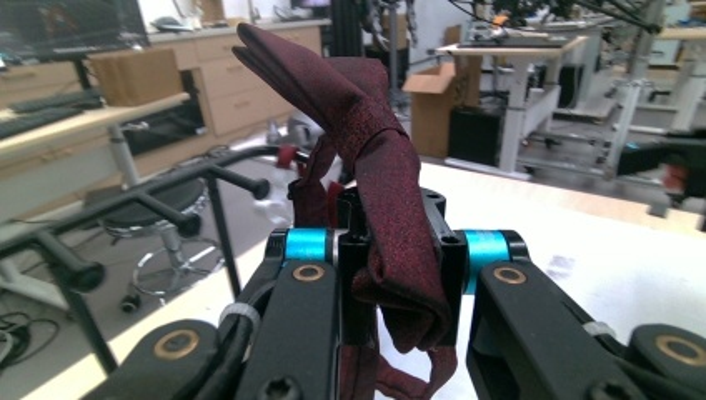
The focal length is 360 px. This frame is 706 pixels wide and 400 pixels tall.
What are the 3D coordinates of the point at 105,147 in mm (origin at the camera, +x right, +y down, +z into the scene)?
(-1124, -239, 1628)

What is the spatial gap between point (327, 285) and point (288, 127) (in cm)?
255.1

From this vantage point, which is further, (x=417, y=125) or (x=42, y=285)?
(x=417, y=125)

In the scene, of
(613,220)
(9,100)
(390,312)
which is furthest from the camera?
(9,100)

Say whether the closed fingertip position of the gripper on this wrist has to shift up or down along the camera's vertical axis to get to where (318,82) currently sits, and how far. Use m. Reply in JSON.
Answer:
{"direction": "up", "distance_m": 0.039}

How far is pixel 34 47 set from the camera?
4.338 feet

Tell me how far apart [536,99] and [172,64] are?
2.001 metres

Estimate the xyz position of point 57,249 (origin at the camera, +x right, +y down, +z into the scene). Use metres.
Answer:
(-0.126, 0.021, 0.153)

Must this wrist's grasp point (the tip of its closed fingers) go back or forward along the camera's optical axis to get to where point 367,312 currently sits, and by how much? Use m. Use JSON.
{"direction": "back", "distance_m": 0.025}

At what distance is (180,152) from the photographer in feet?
8.233

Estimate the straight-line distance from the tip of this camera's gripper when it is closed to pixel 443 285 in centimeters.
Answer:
3.3

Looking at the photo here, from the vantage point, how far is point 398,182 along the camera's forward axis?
8.6 centimetres

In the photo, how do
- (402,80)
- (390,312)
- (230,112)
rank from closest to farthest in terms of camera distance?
(390,312) → (230,112) → (402,80)

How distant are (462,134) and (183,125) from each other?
6.161 ft

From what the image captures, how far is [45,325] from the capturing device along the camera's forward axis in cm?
124.9

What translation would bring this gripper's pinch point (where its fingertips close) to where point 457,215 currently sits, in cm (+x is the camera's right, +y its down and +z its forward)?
(13.8, 1.5, 40.3)

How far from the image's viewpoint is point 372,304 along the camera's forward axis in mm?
88

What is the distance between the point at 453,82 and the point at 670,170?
2.031 metres

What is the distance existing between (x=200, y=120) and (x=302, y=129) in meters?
0.789

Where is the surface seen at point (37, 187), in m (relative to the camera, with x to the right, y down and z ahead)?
(-1.263, -0.050, 1.433)

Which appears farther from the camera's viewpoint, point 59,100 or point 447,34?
point 447,34

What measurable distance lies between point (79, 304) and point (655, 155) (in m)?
0.419

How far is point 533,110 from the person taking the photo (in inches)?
81.10

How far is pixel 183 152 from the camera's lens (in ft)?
8.283

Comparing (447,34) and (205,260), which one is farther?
(447,34)

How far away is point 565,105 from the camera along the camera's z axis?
9.438ft

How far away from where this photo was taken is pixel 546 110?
2.341 meters
